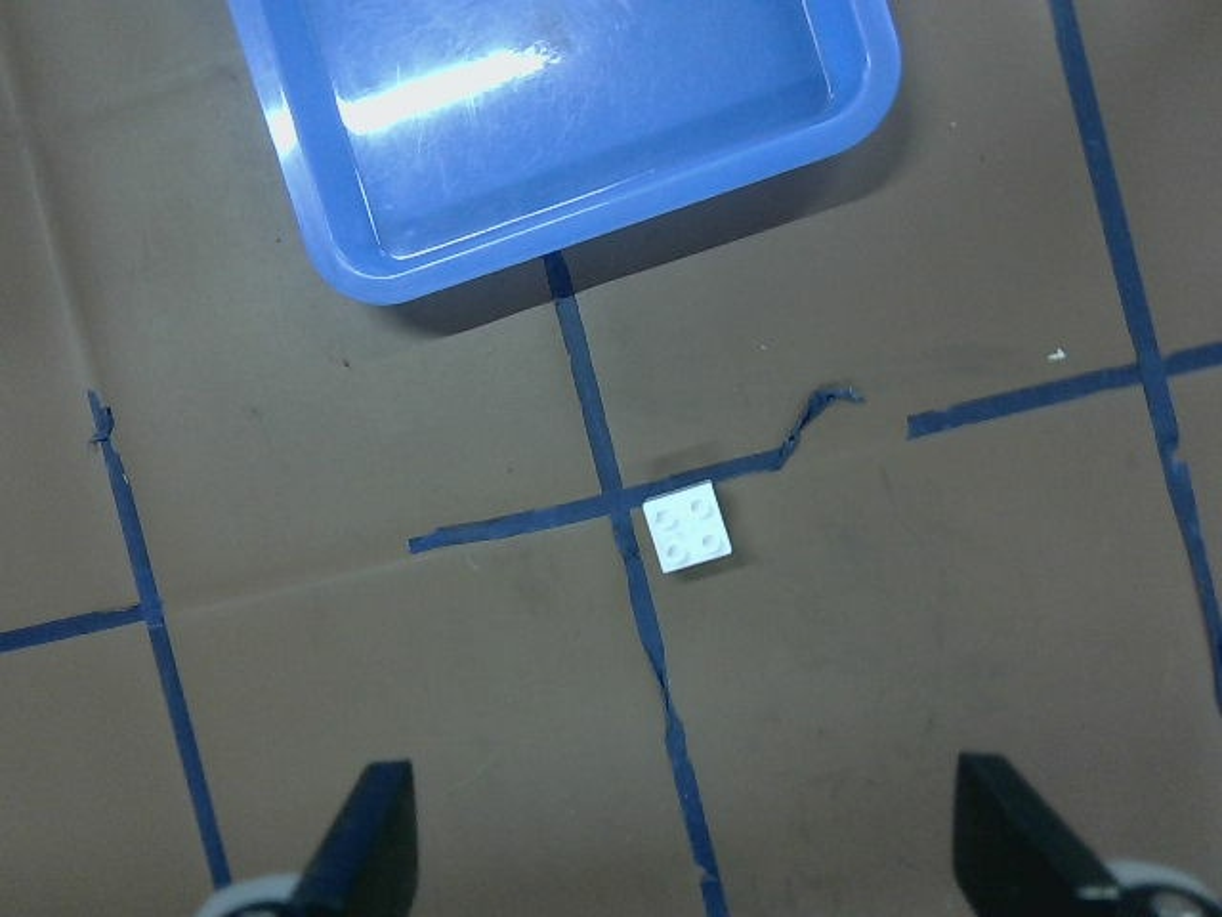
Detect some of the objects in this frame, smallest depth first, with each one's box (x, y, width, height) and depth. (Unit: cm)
white square block: [642, 481, 89, 92]; 38.9 cm
blue plastic tray: [229, 0, 670, 304]; 41.6 cm

